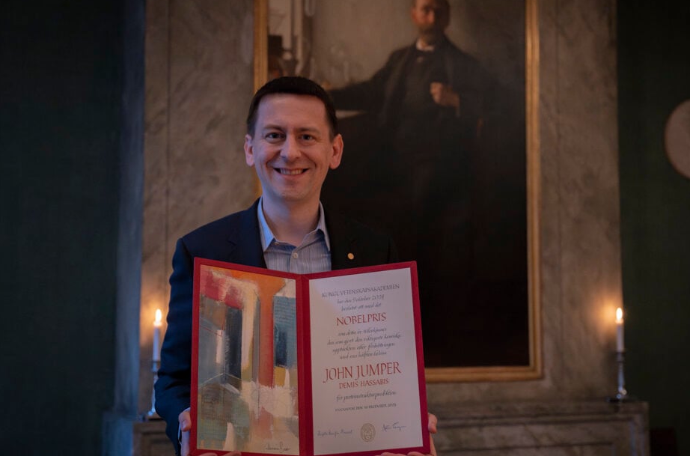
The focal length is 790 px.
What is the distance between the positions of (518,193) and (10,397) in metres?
3.48

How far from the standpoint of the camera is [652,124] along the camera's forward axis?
248 inches

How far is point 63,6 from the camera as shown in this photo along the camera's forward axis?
5.14m

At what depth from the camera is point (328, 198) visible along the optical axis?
499 cm

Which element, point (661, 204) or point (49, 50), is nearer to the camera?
point (49, 50)

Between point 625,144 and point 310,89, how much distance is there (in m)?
4.45

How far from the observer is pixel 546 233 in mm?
5402

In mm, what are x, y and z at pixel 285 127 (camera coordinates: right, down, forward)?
(-181, -305, 2410)

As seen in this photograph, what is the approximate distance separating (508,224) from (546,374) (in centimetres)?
104

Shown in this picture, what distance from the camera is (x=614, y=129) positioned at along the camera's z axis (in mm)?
5609

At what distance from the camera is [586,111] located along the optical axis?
556 centimetres

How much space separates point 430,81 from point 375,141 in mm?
566

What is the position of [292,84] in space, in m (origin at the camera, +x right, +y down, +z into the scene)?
(-0.16, -0.44, 2.41)

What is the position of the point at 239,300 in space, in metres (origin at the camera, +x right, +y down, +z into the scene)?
(-0.28, 0.19, 2.12)

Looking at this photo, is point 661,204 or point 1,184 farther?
point 661,204

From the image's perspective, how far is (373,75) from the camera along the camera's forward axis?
5.12m

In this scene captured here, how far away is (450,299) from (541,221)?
0.84 metres

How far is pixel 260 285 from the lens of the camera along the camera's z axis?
215cm

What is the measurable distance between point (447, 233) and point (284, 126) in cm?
297

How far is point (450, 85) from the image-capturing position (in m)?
5.26
